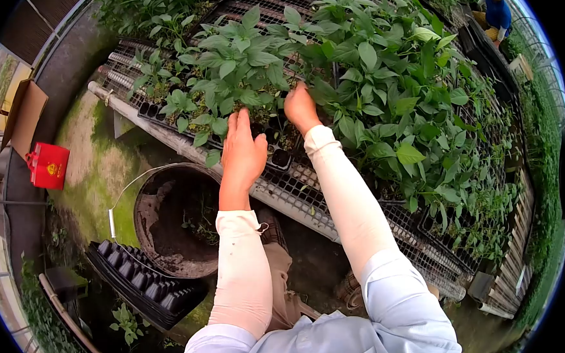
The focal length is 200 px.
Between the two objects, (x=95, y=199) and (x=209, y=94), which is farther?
(x=95, y=199)

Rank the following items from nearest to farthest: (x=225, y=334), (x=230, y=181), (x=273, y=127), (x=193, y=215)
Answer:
(x=225, y=334) → (x=230, y=181) → (x=273, y=127) → (x=193, y=215)

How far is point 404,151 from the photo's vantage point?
28.0 cm

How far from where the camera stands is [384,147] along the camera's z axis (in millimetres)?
314

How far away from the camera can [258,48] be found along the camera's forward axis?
310 millimetres

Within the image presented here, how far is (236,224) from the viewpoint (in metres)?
0.272

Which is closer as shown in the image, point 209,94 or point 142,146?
point 209,94

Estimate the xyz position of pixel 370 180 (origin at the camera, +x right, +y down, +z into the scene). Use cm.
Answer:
(23.7, 1.0, 49.8)

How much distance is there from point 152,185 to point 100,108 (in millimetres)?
1005

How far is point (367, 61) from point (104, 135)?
4.457 feet

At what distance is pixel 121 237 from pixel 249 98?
1021 mm

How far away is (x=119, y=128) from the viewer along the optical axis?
645 mm

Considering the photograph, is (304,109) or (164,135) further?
(164,135)

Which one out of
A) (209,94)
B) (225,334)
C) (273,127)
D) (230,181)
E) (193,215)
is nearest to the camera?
(225,334)

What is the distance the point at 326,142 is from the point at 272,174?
23.6 centimetres

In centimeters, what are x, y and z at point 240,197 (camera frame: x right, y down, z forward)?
(-6.0, 3.0, 28.1)

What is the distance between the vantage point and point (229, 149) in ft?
1.032

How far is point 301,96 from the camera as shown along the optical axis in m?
0.371

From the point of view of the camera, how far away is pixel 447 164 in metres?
0.312

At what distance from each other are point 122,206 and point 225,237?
91.3 cm

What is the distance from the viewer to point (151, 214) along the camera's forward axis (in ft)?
1.706

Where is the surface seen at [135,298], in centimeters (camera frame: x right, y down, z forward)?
(-30.5, 25.9, 27.2)

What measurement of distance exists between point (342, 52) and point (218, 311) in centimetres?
47.6
